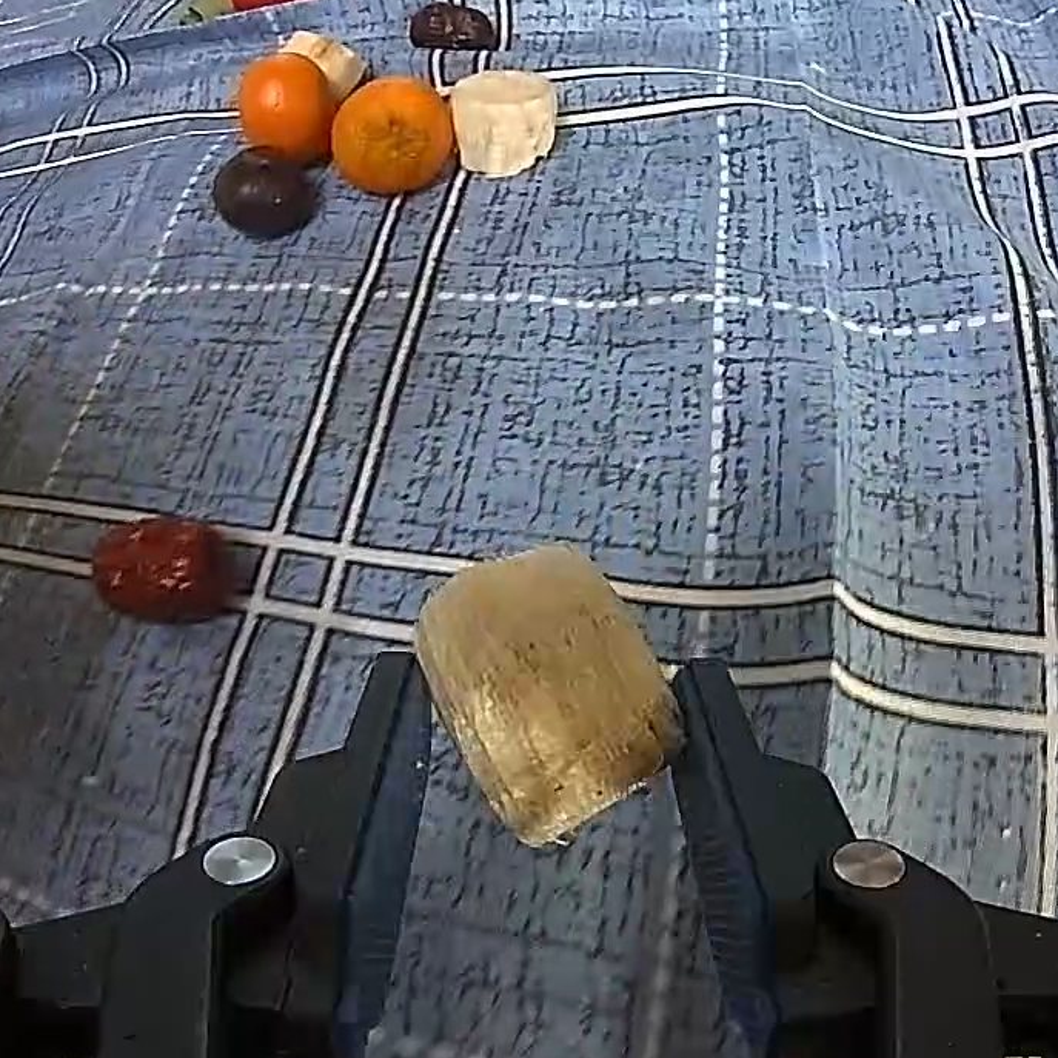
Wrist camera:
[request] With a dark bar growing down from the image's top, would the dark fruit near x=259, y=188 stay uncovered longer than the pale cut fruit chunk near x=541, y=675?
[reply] No.
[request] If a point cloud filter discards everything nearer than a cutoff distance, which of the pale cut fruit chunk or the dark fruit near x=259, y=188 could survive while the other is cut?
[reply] The dark fruit.
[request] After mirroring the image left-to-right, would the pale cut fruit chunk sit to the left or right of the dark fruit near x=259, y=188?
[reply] Left.
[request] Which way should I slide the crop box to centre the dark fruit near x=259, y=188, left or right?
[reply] Left.
